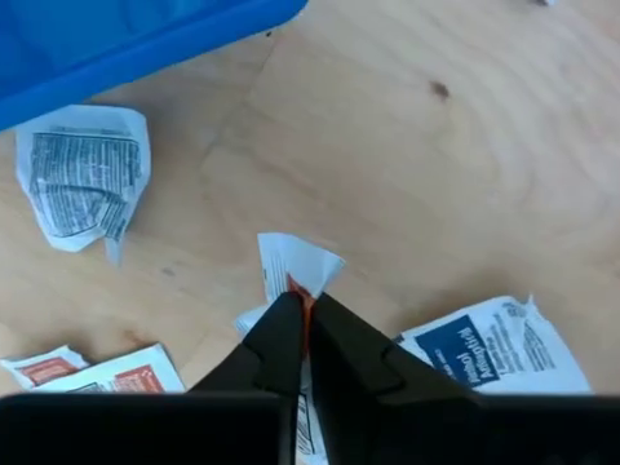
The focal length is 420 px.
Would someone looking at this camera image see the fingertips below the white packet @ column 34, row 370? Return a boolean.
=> False
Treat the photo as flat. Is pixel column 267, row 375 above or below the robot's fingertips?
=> Below
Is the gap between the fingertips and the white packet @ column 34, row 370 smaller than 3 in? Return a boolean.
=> False
